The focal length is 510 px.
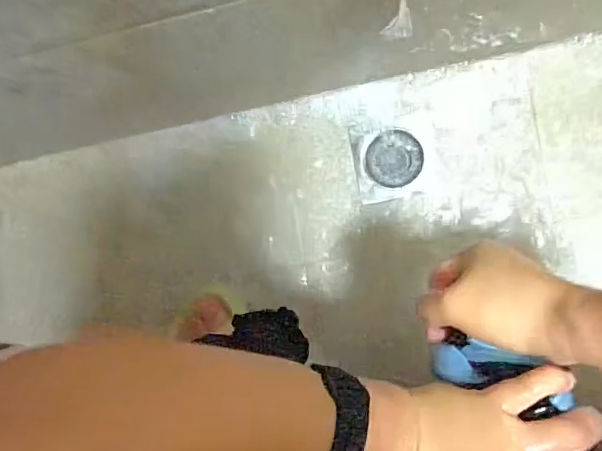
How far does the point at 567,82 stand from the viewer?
591 millimetres

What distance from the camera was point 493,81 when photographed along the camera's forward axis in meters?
0.604

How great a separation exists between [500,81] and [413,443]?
0.467 metres

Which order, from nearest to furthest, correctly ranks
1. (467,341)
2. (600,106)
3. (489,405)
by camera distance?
1. (489,405)
2. (467,341)
3. (600,106)

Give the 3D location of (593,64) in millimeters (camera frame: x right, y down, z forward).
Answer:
(336, -185, 586)

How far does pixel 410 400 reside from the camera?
0.295m

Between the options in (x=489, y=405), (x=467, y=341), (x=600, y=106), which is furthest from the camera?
(x=600, y=106)

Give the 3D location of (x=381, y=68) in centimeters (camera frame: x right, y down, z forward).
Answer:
(9.9, -19.4, 62.7)

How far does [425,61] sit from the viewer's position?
61.6 cm

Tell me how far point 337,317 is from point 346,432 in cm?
37.9

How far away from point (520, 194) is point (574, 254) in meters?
0.091

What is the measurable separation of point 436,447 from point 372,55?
1.556ft

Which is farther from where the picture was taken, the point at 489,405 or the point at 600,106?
the point at 600,106

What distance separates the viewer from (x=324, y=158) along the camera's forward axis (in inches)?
24.89

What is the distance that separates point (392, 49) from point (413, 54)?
2.7cm

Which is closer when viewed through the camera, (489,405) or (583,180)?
(489,405)

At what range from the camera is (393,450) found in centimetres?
28.2

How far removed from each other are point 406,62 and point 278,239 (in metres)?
0.268

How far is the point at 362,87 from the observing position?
2.034 ft

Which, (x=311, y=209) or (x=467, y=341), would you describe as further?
(x=311, y=209)

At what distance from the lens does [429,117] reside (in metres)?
0.615

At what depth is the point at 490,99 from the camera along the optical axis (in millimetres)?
606

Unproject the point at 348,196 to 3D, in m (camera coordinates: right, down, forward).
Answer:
(0.058, -0.036, 0.631)
